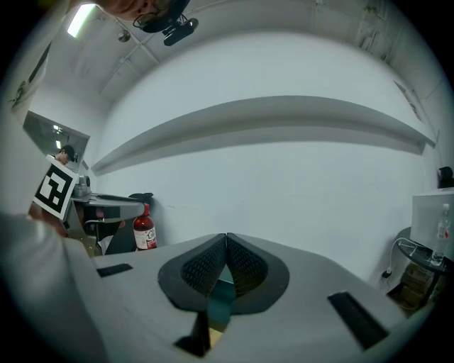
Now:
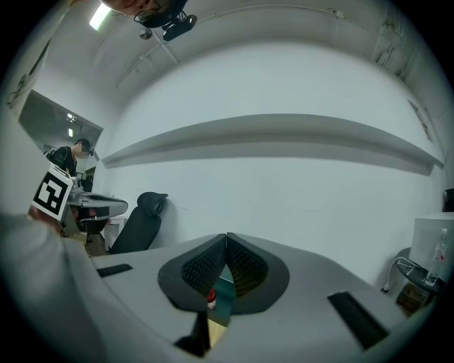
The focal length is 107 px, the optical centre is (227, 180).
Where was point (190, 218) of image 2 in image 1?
[178, 215]
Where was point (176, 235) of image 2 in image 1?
[166, 233]
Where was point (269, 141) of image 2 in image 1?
[252, 129]
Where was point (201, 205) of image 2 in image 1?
[187, 201]
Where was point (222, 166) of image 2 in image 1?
[206, 159]
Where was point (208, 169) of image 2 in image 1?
[193, 163]
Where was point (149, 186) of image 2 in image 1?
[138, 186]
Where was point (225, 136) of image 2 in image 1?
[209, 128]
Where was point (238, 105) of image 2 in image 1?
[217, 95]
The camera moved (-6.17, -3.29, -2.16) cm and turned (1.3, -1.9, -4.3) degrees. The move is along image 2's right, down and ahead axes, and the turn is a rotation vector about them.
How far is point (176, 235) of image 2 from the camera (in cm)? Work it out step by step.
Same point in image 1: (166, 233)
Lens distortion: too large to triangulate
Depth by eye ≈ 64.5 cm
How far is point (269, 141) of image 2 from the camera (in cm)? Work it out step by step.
Same point in image 1: (252, 129)
Lens distortion: small
Corrected for the turn = (252, 129) rotated by (-1.3, 1.9, 4.3) degrees = (259, 134)
Disparity in x = 259 - 269 = -10 px
Pixels from centre = 259 - 227 = 32 px
Depth = (focal length · move right - pixels from centre · move ahead) / disparity = (107 · (-6.17) - 32 · (-2.16)) / (-10) = (-660.19 - (-69.12)) / (-10) = -591.07 / (-10) = 59.1 cm
